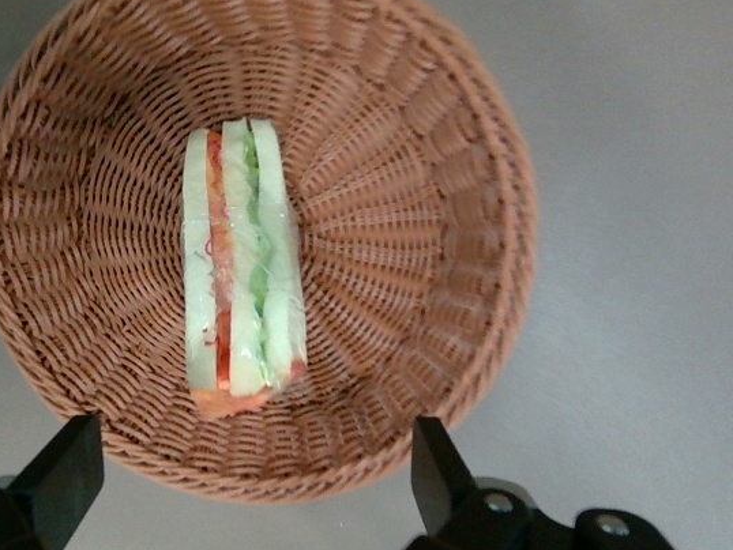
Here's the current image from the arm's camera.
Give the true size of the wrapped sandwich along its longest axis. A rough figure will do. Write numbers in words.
fourteen centimetres
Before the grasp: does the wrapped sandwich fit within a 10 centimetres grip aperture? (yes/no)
yes
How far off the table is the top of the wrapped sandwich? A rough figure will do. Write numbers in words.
nine centimetres
